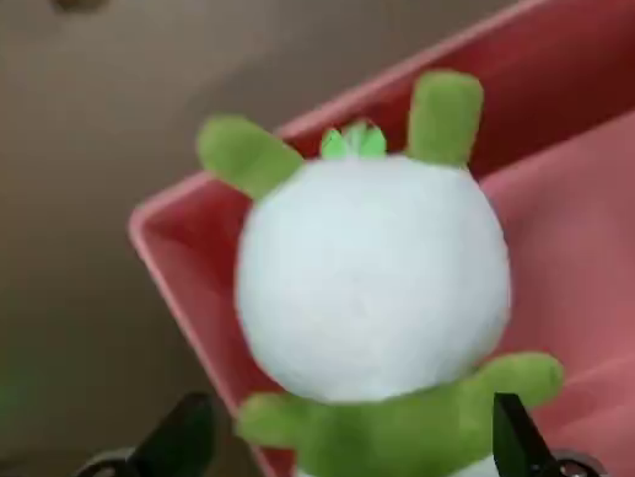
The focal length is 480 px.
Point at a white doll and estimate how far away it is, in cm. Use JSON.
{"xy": [373, 284], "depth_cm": 19.5}
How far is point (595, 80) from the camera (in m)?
0.30
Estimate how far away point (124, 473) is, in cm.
9.9
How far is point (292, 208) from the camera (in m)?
0.20
